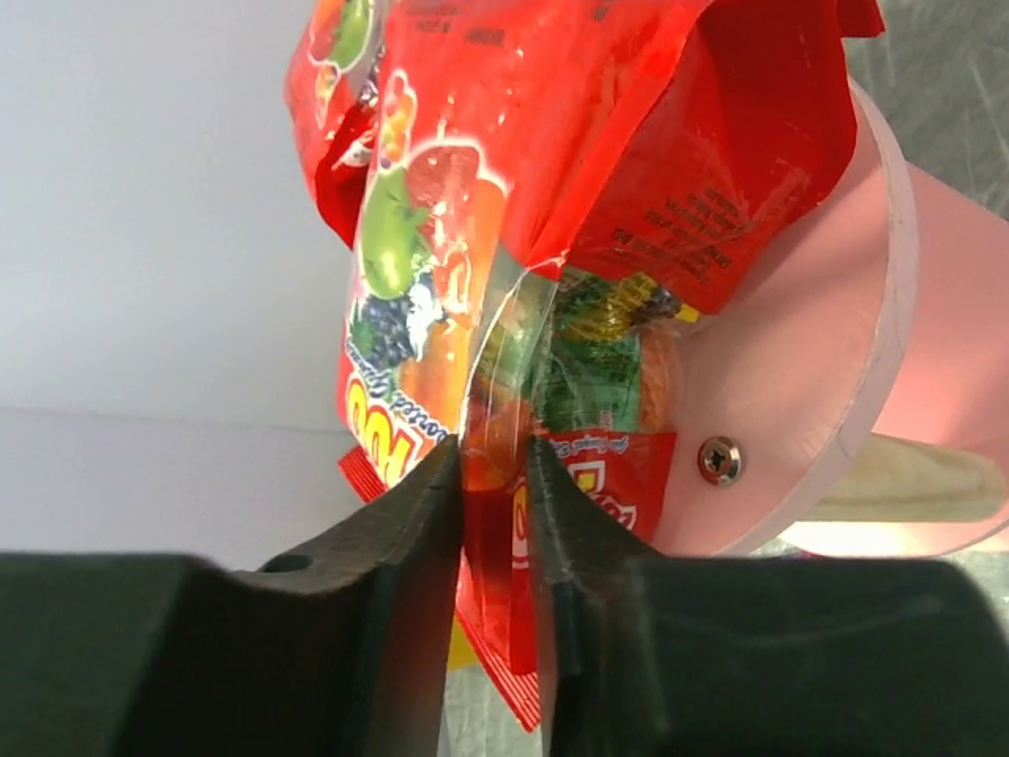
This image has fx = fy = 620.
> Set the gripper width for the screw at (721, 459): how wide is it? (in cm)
1.1 cm
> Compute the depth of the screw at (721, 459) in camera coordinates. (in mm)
157 mm
